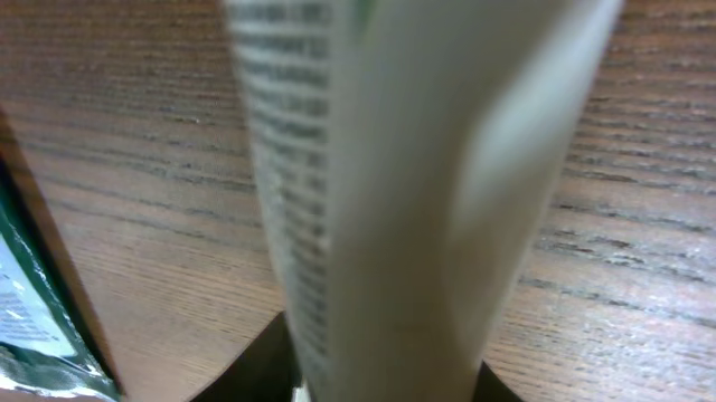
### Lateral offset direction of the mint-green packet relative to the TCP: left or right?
left

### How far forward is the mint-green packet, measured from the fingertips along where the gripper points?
5 centimetres

